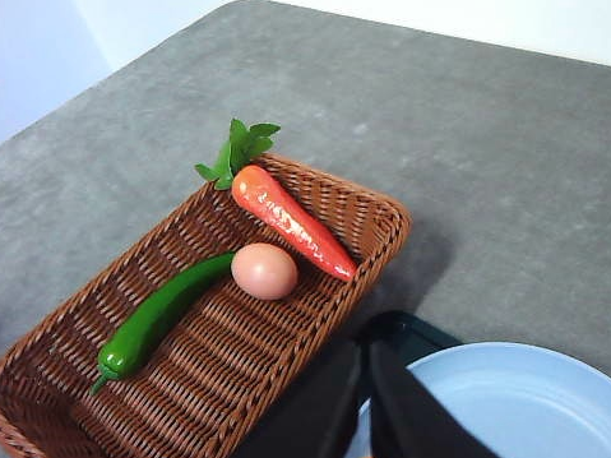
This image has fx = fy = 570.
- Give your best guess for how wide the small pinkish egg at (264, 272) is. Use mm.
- It measures about 53 millimetres.
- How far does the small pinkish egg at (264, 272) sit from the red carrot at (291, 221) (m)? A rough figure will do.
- About 0.05 metres.
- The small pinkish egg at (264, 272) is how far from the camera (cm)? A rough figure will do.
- Close to 44 centimetres.
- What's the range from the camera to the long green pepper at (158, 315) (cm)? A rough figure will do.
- Depth: 44 centimetres.
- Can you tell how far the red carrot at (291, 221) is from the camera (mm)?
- The depth is 466 millimetres.
